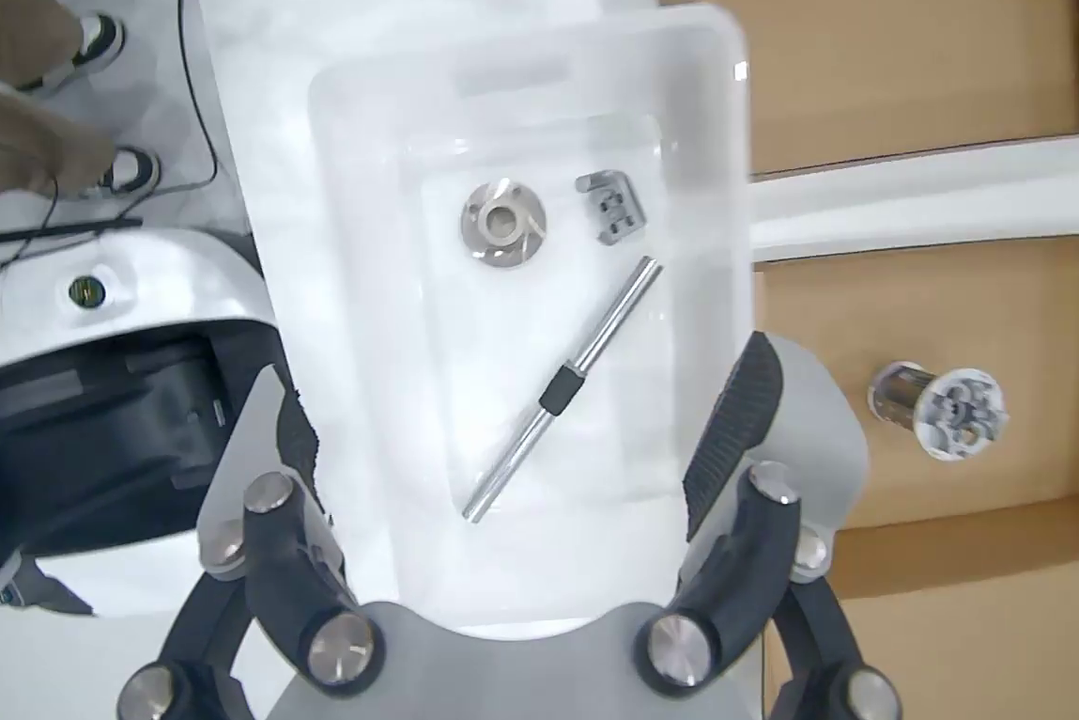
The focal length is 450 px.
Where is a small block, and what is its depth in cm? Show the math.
Position in the image: (612, 208)
Opposite edges: (597, 172), (626, 236)
Size in the image = √((626 - 597)² + (236 - 172)²) = 70 px
True size ≈ 4.7 cm
Distance = focal length × true size / size in the image = 450 × 4.7 / 70 = 30.2 cm
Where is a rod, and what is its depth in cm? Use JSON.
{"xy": [602, 336], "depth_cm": 31.4}
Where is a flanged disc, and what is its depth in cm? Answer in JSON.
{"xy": [503, 223], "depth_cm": 30.4}
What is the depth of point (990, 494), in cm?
31.6
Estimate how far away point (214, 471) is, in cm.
69.1
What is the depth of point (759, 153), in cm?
29.0
